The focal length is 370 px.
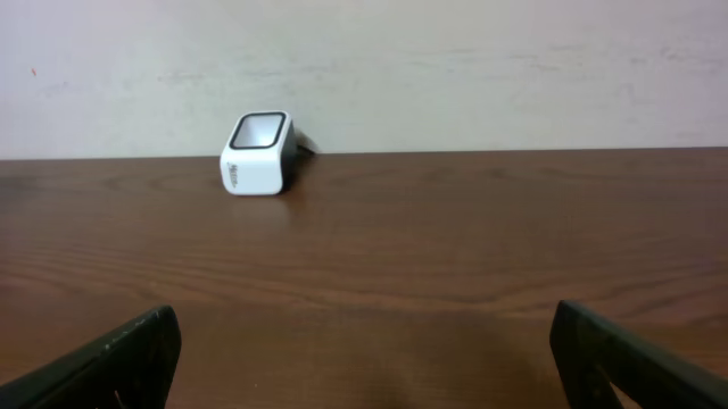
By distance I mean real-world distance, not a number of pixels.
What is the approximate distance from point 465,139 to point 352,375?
1.445ft

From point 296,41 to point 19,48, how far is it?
48.7 cm

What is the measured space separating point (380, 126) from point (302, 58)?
0.163 m

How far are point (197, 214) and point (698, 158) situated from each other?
0.699 meters

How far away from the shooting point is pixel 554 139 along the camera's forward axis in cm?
58.3

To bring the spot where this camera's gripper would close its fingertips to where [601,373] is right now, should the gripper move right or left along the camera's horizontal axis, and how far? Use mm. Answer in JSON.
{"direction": "right", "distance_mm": 52}

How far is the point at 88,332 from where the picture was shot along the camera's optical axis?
332 mm

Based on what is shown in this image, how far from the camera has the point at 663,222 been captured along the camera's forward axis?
39.5cm

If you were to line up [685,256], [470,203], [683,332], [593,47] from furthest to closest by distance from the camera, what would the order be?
[593,47], [470,203], [685,256], [683,332]

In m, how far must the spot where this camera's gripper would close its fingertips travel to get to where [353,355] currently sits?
0.211

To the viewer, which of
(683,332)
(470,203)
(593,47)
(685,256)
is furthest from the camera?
(593,47)

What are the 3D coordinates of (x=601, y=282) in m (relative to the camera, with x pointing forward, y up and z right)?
(0.329, -0.071, 0.216)

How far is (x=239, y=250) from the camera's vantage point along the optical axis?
41.9 centimetres

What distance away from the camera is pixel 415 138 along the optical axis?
2.005 ft

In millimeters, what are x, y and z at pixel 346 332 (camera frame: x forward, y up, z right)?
(307, -108, -12)

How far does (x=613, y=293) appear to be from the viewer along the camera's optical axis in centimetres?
31.6

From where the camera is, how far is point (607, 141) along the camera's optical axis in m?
0.572

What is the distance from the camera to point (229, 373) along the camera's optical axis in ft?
0.932

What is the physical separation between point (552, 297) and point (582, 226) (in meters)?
0.124

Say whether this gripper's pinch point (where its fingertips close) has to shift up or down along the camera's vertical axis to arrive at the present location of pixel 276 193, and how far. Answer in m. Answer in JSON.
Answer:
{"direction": "up", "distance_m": 0.048}

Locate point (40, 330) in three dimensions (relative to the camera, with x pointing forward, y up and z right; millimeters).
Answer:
(340, -118, -298)

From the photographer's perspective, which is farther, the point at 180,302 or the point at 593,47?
the point at 593,47

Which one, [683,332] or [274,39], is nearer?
[683,332]

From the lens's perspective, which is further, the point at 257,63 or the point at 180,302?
the point at 257,63

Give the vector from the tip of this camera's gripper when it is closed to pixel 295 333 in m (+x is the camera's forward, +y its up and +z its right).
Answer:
(0.216, -0.075, -0.055)

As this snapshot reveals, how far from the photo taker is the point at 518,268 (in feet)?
1.165

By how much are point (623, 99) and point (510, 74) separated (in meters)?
0.171
